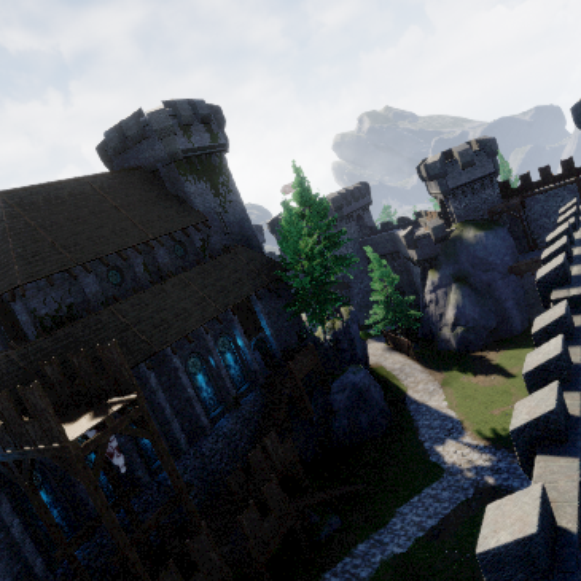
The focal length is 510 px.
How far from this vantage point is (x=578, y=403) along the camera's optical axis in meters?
12.9

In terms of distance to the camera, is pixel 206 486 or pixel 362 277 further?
pixel 362 277

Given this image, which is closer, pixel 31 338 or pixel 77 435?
pixel 77 435

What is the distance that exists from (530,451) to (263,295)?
27.4 metres

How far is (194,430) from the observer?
29957 millimetres

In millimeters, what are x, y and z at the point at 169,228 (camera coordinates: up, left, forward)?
(4227, 8254, 35931)

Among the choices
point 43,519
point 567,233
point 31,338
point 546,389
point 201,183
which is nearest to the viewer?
point 546,389

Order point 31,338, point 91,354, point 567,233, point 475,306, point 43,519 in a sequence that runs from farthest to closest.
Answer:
point 475,306
point 31,338
point 91,354
point 567,233
point 43,519

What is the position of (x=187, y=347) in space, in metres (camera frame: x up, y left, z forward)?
(-3.50, 6.15, 31.02)

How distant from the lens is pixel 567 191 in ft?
158

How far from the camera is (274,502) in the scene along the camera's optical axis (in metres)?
23.5

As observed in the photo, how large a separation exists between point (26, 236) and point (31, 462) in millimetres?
15087

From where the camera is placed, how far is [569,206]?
32.9 metres

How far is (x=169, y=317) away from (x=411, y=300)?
2764cm

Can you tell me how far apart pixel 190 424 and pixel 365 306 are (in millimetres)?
40498

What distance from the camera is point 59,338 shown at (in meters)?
26.3

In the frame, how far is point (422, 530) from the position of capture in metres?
25.6

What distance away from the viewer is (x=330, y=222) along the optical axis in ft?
135

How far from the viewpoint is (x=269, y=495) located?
76.7ft

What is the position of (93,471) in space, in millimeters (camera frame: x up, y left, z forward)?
(-6052, 6501, 17149)

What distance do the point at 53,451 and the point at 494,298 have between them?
40.1 m

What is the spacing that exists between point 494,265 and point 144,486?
35.9 metres
